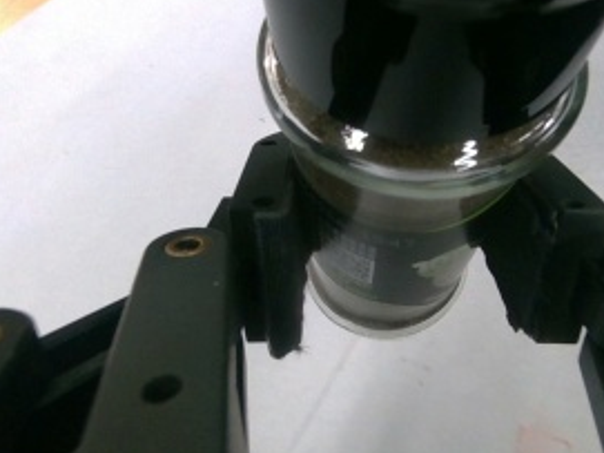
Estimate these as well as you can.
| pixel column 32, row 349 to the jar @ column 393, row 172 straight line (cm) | 5.3 |
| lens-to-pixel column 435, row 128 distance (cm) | 6.4 |
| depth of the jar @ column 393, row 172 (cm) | 6.9 |
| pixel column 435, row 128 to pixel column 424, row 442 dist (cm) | 18.7 |
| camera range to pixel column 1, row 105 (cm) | 30.5 |
